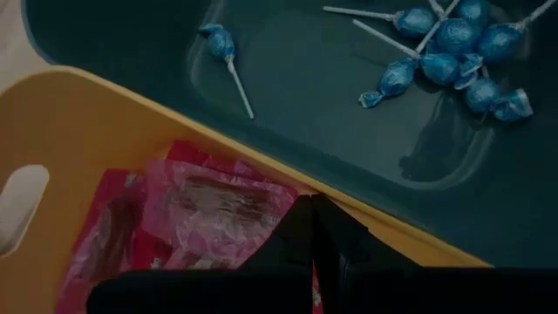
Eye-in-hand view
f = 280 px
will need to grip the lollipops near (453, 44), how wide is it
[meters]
Approx. 0.027 meters
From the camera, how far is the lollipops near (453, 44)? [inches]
Approx. 7.7 inches
